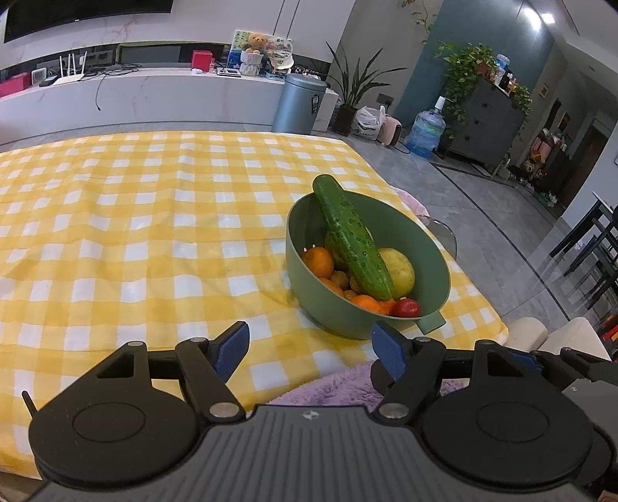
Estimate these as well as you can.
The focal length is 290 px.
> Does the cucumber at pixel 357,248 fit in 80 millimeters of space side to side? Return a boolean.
true
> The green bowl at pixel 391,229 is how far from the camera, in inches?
15.0 inches
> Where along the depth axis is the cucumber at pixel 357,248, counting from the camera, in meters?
0.296 meters
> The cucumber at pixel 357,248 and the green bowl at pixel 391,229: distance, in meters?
0.110 meters
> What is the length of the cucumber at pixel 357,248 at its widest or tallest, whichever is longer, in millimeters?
157 millimeters
